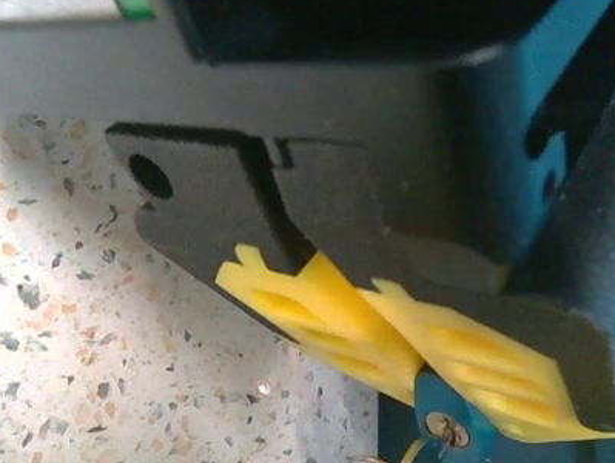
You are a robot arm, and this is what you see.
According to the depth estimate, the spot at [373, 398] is 15 centimetres from the camera.
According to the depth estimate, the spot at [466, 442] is 10 centimetres from the camera.
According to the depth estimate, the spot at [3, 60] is 6 centimetres from the camera.
